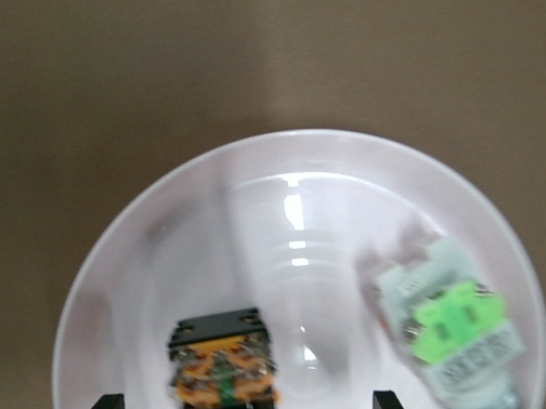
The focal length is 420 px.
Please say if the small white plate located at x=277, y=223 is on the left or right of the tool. right
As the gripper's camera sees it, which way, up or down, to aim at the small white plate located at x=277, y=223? up
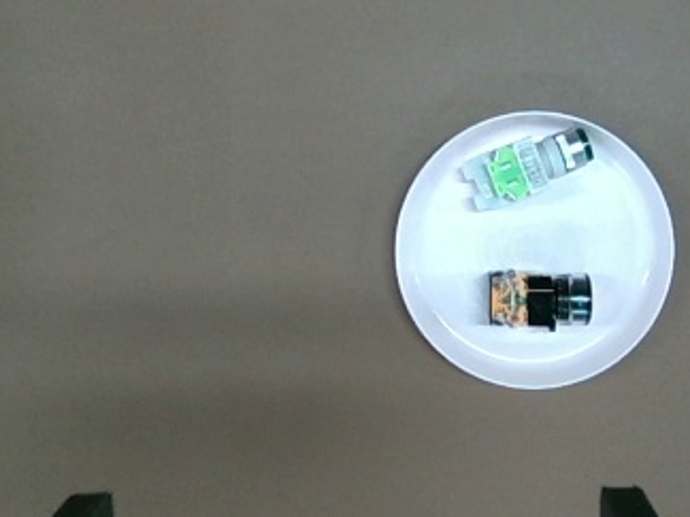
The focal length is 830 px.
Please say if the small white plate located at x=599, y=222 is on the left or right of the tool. right
